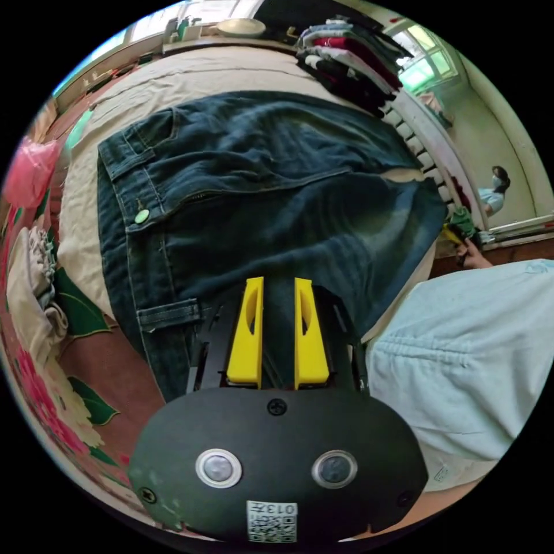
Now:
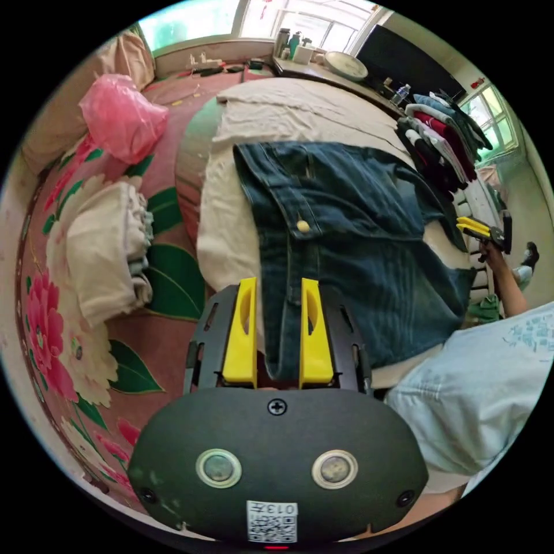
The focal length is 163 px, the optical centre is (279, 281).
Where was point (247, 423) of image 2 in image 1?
on the gripper
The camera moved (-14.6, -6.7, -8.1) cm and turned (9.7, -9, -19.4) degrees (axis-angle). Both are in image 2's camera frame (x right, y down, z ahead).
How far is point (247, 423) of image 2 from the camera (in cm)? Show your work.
Same point in image 1: it moves with the camera, so can't triangulate
Depth ≈ 4.2 cm
